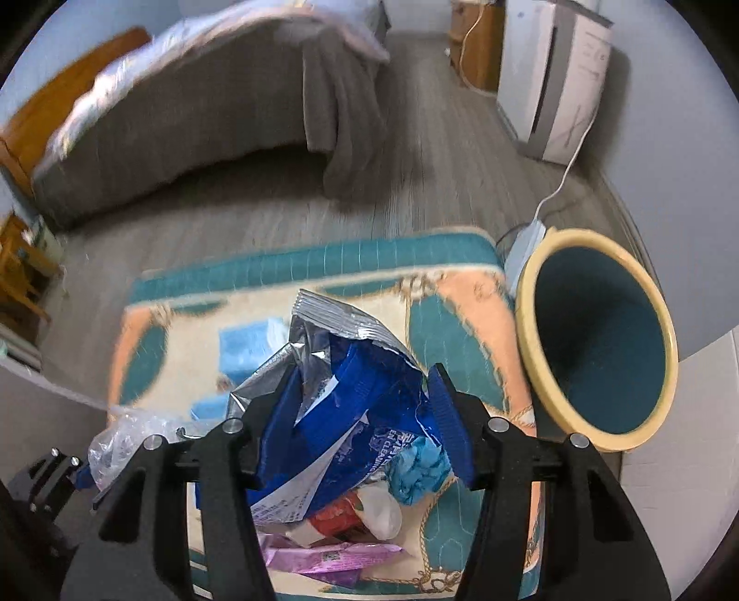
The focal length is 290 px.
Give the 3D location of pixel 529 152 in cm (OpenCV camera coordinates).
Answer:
(54.8, -49.9, 73.7)

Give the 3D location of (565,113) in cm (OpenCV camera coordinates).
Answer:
(61.2, -58.0, 55.9)

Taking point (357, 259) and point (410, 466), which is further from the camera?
point (357, 259)

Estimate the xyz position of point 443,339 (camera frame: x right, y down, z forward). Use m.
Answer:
(0.074, 0.035, 0.260)

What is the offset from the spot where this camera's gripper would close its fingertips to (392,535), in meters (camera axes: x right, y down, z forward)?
(0.019, 0.132, 0.025)

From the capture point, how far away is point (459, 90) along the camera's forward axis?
1.035 metres

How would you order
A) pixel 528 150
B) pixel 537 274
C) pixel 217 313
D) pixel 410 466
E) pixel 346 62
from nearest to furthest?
pixel 410 466, pixel 537 274, pixel 217 313, pixel 346 62, pixel 528 150

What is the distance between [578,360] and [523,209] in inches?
17.00

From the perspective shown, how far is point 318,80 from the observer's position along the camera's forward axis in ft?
1.473

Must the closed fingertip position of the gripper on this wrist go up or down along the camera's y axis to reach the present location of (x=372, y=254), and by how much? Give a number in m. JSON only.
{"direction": "up", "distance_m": 0.087}

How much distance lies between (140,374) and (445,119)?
1.152 m

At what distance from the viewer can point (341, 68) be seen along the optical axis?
449 mm

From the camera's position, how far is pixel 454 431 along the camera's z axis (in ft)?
0.247

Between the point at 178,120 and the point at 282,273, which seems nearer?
the point at 282,273

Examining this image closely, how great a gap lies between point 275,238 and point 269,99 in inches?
13.69

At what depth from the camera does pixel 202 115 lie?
535 millimetres

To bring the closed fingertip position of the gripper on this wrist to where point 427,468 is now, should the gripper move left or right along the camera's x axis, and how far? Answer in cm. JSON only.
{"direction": "right", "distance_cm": 4.6}

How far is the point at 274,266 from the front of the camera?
31.3 centimetres

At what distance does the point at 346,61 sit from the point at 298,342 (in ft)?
2.143

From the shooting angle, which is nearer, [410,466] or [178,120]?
[410,466]

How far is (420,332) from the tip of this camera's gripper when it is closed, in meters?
0.147

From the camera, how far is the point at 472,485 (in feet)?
0.190

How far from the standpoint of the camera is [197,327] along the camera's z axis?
0.298 m

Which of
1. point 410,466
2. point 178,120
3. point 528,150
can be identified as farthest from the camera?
point 528,150

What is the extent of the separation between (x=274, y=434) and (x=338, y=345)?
0.126ft

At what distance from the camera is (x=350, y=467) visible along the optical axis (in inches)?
4.62

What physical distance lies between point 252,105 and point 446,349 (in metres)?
0.666
